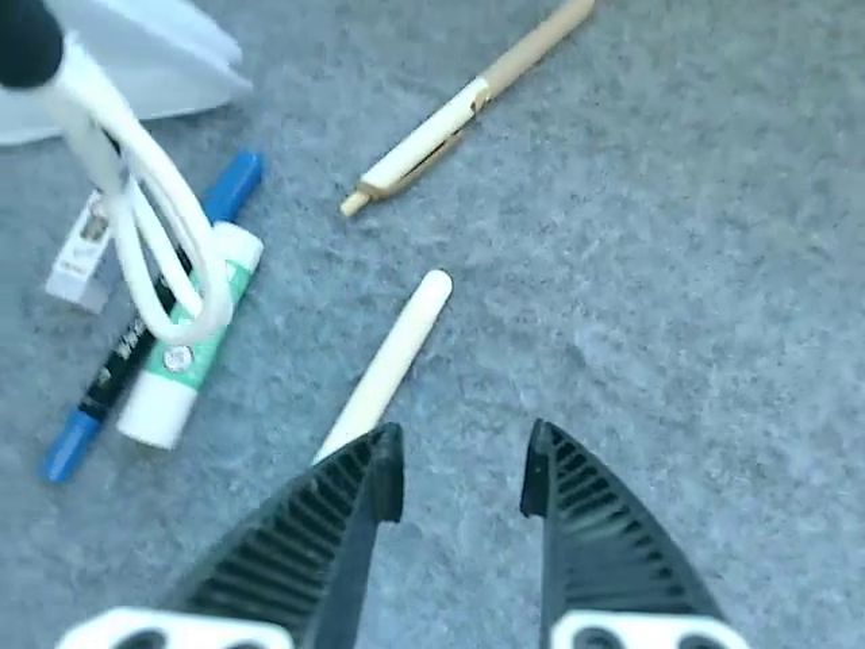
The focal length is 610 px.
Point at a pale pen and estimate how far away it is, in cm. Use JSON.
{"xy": [387, 361], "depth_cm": 21.6}
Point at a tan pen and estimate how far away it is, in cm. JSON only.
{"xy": [465, 102], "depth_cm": 24.4}
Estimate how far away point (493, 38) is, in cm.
26.0
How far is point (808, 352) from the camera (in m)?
0.209
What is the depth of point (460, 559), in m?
0.200
